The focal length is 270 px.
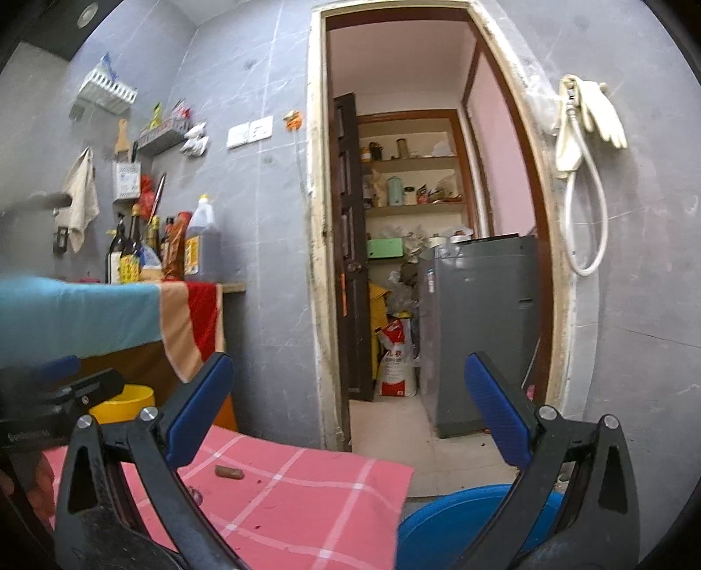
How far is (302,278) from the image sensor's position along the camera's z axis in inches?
28.43

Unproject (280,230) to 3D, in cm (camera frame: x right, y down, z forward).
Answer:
(-18.4, -13.6, 73.6)

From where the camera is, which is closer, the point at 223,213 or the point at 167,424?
the point at 167,424

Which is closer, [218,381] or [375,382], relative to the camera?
[218,381]

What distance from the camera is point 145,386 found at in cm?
36.3

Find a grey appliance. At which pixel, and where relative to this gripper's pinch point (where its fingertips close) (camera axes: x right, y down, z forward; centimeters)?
[482, 325], offset (54.4, 14.8, 83.4)

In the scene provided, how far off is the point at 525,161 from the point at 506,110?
596 mm

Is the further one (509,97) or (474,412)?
(474,412)

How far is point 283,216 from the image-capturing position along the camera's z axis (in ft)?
2.41

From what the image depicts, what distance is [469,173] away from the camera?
1.74 metres

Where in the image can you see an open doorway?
(421, 272)

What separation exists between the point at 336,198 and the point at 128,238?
686 millimetres

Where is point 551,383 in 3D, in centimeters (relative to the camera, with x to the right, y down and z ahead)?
(63.2, 32.2, 59.8)

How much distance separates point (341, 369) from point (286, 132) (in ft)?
2.45

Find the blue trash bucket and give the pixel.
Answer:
[443, 526]

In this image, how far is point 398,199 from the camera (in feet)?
6.34

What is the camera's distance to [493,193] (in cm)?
149.1

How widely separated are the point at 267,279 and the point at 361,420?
95.3 centimetres

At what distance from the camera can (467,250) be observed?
0.98 meters

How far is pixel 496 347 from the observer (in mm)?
951
